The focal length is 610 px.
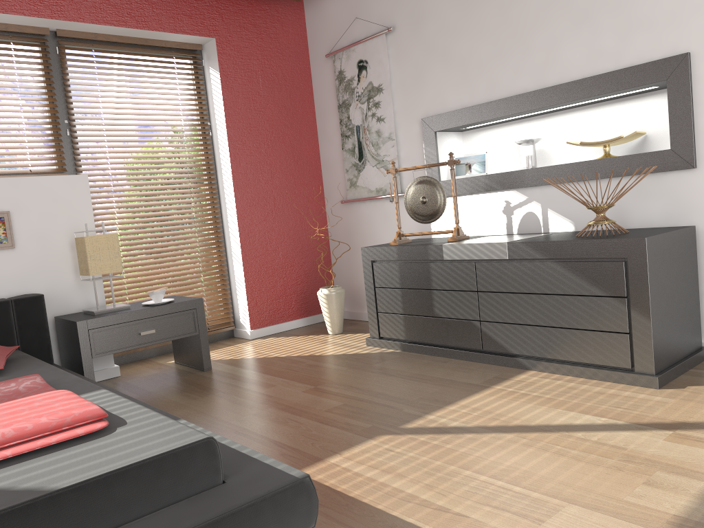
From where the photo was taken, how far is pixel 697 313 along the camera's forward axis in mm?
2732

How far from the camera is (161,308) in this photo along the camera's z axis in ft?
11.0

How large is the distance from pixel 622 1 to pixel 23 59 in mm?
3311

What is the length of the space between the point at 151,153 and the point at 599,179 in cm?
283

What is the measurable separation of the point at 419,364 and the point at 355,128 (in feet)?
6.42

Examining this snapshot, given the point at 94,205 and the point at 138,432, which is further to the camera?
the point at 94,205

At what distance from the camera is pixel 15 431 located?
1.58 meters

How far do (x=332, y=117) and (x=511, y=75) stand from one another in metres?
1.59

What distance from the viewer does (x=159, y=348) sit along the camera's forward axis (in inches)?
162

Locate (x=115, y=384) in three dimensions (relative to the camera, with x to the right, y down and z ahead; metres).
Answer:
(-1.33, 0.68, 3.44)

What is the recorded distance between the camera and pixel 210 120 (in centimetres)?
437

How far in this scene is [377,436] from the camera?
2.24 metres

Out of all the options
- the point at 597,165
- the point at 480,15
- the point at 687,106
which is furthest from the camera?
the point at 480,15

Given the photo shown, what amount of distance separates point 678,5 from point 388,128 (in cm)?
188

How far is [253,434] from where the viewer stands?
2.39 m

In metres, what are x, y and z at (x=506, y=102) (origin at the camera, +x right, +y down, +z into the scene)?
(0.86, -0.91, 3.41)

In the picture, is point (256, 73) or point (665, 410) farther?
point (256, 73)

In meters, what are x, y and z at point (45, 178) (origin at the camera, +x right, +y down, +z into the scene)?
(-1.70, -0.47, 3.38)

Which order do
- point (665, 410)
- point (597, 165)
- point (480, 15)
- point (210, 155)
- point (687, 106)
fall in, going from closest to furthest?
point (665, 410) → point (687, 106) → point (597, 165) → point (480, 15) → point (210, 155)

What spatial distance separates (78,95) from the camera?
376 cm

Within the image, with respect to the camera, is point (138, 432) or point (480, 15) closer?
point (138, 432)

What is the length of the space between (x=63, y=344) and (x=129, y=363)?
708 millimetres

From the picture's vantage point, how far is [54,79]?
3.70 m
